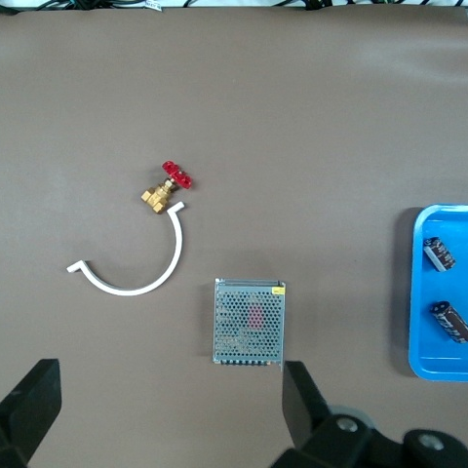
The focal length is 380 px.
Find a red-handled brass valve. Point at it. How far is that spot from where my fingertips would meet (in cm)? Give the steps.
Where the fingertips would meet: at (171, 381), depth ≈ 16.4 cm
Red-handled brass valve: at (156, 195), depth ≈ 55.6 cm
Forward = object depth − fingertip depth = 55.6 − 16.4 = 39.2 cm
Right of the fingertips ≈ -4.7 cm
Down from the fingertips ≈ -12.5 cm
Distance = √(forward² + right² + down²) = √(39.2² + (-4.7)² + (-12.5)²) = 41.4 cm
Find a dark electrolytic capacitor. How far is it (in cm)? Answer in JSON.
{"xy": [442, 311], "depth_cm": 56.0}
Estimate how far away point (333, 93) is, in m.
0.580
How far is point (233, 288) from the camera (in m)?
0.545
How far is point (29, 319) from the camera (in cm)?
58.2
